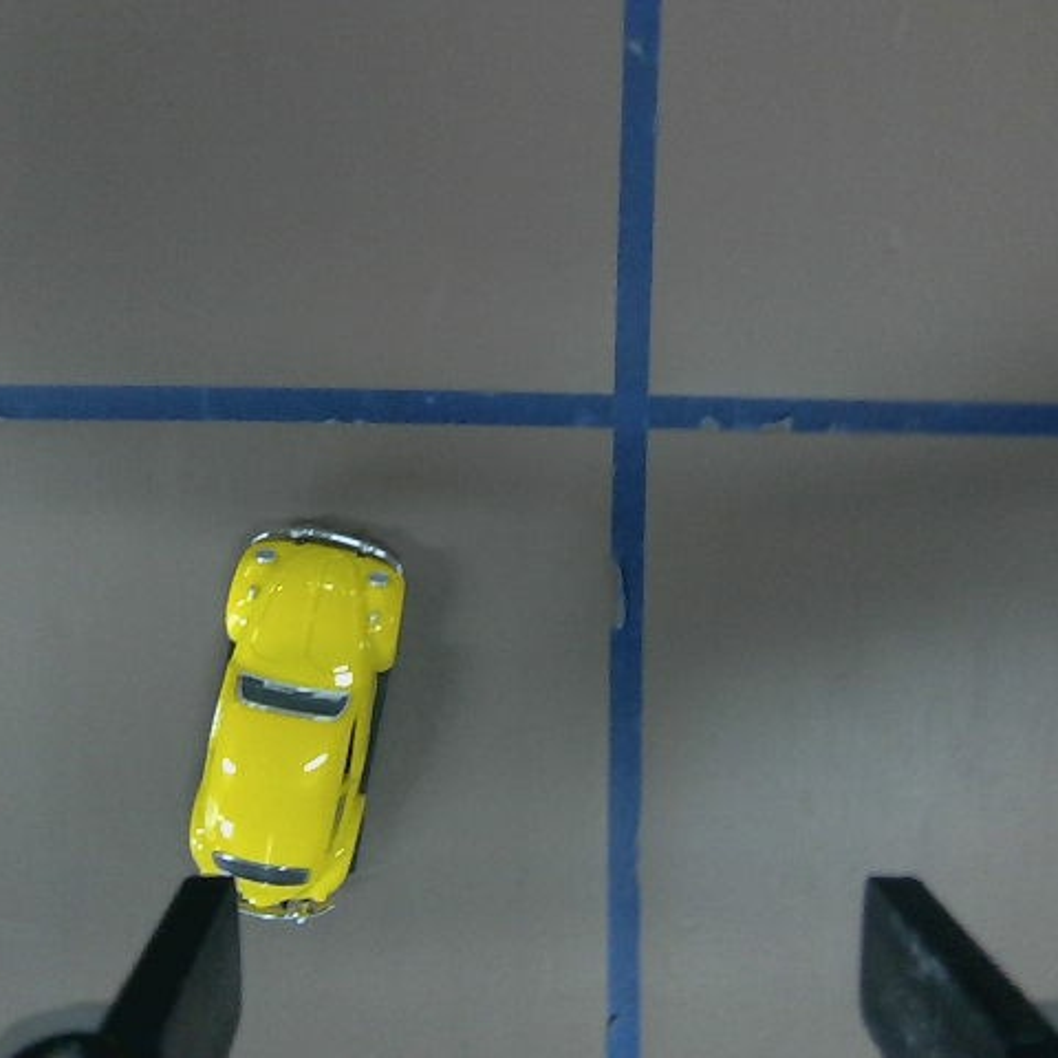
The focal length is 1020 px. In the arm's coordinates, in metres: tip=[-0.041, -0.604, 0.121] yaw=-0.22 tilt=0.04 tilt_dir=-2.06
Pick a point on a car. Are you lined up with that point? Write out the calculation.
Car: at (314, 611)
Spot straight below the gripper: (514, 674)
Offset right in the picture ≈ -0.053 m
Offset up in the picture ≈ 0.022 m
Picture right, in the arm's axes = (cos(yaw), sin(yaw)) = (cos(-0.22), sin(-0.22)) = (0.976, -0.218)
Picture up, in the arm's axes = (-sin(yaw), cos(yaw)) = (0.218, 0.976)
Move = offset right × picture right + offset up × picture up = -0.053 × (0.976, -0.218) + 0.022 × (0.218, 0.976) = (-0.047, 0.033) m
New position = tip + move = (-0.041, -0.604) + (-0.047, 0.033) = (-0.088, -0.571) m
Length of the move = √((-0.047)² + 0.033²) = 0.057 m
Lined up (within 0.02 m)? 0.057 ≥ 0.02, so no
